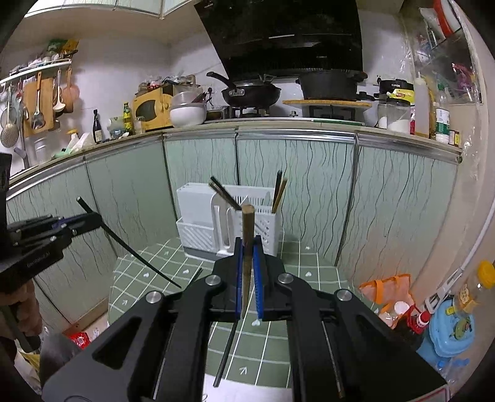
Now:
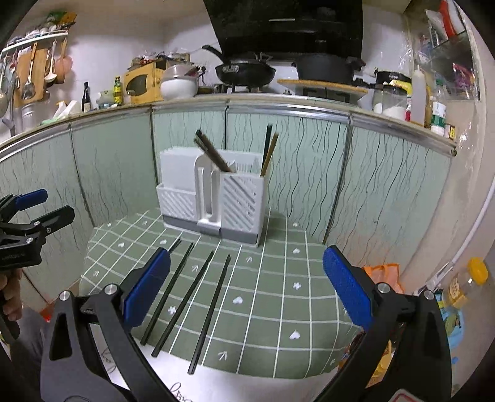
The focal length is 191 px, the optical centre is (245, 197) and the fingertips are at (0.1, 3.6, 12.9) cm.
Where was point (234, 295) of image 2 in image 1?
[252, 319]
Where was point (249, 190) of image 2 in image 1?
[262, 225]
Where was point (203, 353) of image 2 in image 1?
[226, 369]
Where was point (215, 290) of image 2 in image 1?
[236, 315]
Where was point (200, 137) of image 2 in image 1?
[214, 182]
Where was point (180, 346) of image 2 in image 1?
[206, 363]
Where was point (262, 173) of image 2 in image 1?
[274, 209]
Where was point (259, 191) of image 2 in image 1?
[271, 226]
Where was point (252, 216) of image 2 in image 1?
[266, 247]
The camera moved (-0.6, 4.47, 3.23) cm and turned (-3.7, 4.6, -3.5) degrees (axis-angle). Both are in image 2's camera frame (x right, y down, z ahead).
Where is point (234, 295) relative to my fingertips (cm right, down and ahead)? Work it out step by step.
Same point in image 1: (252, 319)
Lens distortion: too large to triangulate
Depth by eye ~ 28.9 cm
Right of the camera ~ -1.9 cm
Down from the camera ~ 16.4 cm
Offset = (right, down, depth) - fingertips = (-1.9, 16.4, 28.9) - (0.1, 3.6, 12.9) = (-2.0, 12.8, 16.0) cm
Is that point where the fingertips would close? no
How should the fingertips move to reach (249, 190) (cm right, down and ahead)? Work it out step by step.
Same point in image 1: (262, 225)
Lens distortion: small
With the camera's turn undone = (262, 225) rotated by (3.7, -4.6, 3.5) degrees = (245, 213)
Disparity in y = 213 - 190 = 23 px
Pixels from centre = 213 - 197 = 16 px
Depth = (focal length * move down - pixels from centre * move ahead) / disparity = (191 * 4.47 - 16 * 3.23) / 23 = (853.77 - 51.68) / 23 = 802.09 / 23 = 34.9 cm
Right of the camera = (x - centre x) * depth / focal length = (249 - 245) * 34.9 / 191 = 0.7 cm
Down from the camera = (y - centre y) * depth / focal length = (190 - 197) * 34.9 / 191 = -1.3 cm
Offset = (right, down, depth) - fingertips = (0.7, -1.3, 34.9) - (0.1, 3.6, 12.9) = (0.6, -4.9, 22.0) cm
Is that point where the fingertips would close? no
